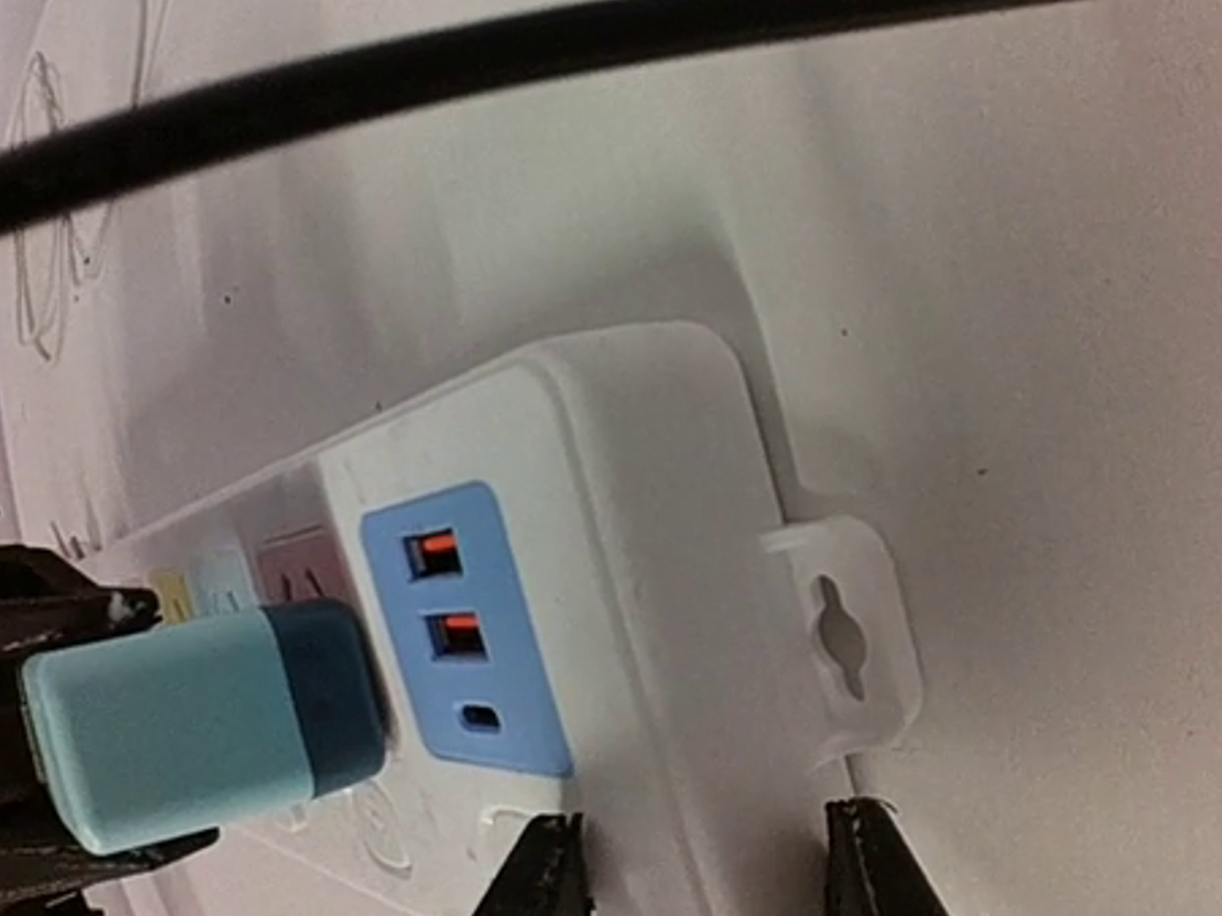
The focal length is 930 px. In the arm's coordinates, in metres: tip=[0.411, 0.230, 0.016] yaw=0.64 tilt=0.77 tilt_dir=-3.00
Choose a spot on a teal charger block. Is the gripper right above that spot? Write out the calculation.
Teal charger block: at (201, 724)
Going straight down, the gripper lands at: (703, 856)
Offset right in the image: about -0.052 m
Offset up in the image: about 0.010 m
Image right, in the arm's axes = (cos(yaw), sin(yaw)) = (cos(0.64), sin(0.64)) = (0.802, 0.597)
Image up, in the arm's axes = (-sin(yaw), cos(yaw)) = (-0.597, 0.802)
Move = offset right * image right + offset up * image up = -0.052 * (0.802, 0.597) + 0.010 * (-0.597, 0.802) = (-0.048, -0.023) m
New position = tip + move = (0.411, 0.230) + (-0.048, -0.023) = (0.363, 0.207) m
Distance to move = sqrt((-0.048)^2 + (-0.023)^2) = 0.053 m
Lined up (within 0.02 m)? 0.053 >= 0.02, so no
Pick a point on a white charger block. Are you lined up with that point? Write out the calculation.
White charger block: at (629, 594)
Going straight down, the gripper lands at: (703, 856)
Offset right in the image: about -0.001 m
Offset up in the image: about 0.033 m
Image right, in the arm's axes = (cos(yaw), sin(yaw)) = (cos(0.64), sin(0.64)) = (0.802, 0.597)
Image up, in the arm's axes = (-sin(yaw), cos(yaw)) = (-0.597, 0.802)
Move = offset right * image right + offset up * image up = -0.001 * (0.802, 0.597) + 0.033 * (-0.597, 0.802) = (-0.021, 0.026) m
New position = tip + move = (0.411, 0.230) + (-0.021, 0.026) = (0.390, 0.256) m
Distance to move = sqrt((-0.021)^2 + 0.026^2) = 0.033 m
Lined up (within 0.02 m)? 0.033 >= 0.02, so no
